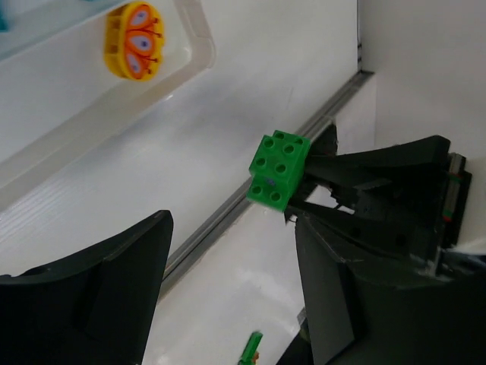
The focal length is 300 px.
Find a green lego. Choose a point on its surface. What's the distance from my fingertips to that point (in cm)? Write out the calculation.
Where the fingertips would meet: at (230, 218), depth ~ 14.9 cm
Green lego: at (277, 166), depth ~ 22.0 cm
Ahead = object depth - fingertip depth = 22.0 - 14.9 = 7.1 cm
Right of the fingertips ~ 3.1 cm
Down from the fingertips ~ -3.0 cm
Distance = sqrt(ahead**2 + right**2 + down**2) = sqrt(7.1**2 + 3.1**2 + (-3.0)**2) = 8.3 cm
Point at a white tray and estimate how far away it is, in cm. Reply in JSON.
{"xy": [80, 106], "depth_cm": 26.2}
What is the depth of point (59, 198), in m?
0.277
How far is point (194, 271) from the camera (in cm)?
44.9
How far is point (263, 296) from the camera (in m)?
0.650
